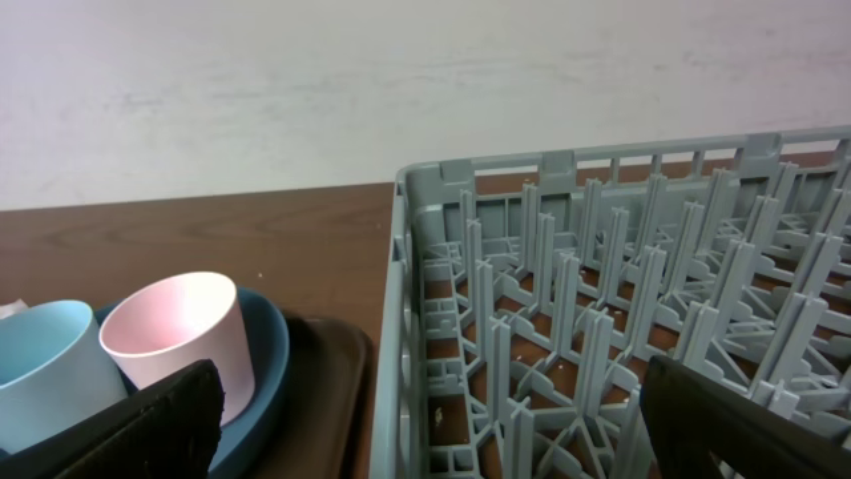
Where does the light-blue cup at (60, 379) sit laterally compared with the fingertips? (Unit: cm) Leave out the unit. Positive means left. 19.6
What's the along-axis gap between the gripper tips and the light-blue cup at (60, 379)? (Unit: cm) Leave out the unit. 10.5
